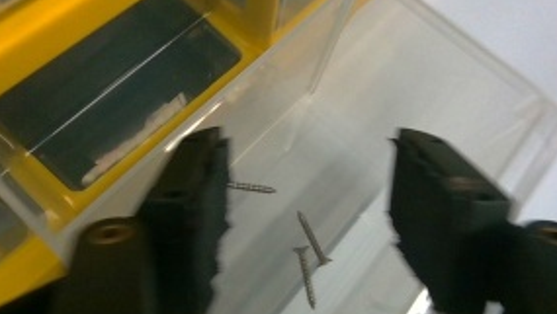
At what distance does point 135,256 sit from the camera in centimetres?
6.6

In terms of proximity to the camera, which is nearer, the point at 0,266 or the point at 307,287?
the point at 0,266

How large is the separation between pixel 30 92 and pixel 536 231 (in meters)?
0.193

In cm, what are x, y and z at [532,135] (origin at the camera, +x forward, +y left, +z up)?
(11.8, -7.0, 0.6)

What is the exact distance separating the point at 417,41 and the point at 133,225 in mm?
224

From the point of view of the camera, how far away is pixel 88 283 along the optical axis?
0.061 meters

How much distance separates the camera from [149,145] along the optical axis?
18.6cm

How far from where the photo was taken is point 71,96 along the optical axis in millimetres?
187

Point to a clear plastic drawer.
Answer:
[442,98]

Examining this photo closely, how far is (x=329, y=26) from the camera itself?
14.7 centimetres

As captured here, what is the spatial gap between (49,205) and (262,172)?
0.095m

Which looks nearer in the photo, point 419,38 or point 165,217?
point 165,217

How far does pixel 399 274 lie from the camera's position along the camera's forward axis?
201 mm

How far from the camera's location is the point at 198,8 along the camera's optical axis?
0.693 ft

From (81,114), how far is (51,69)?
0.084ft

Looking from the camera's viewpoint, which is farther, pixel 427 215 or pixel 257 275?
pixel 257 275

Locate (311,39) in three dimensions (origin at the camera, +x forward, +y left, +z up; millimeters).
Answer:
(146, -11, 41)

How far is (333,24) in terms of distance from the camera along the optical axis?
0.149 meters
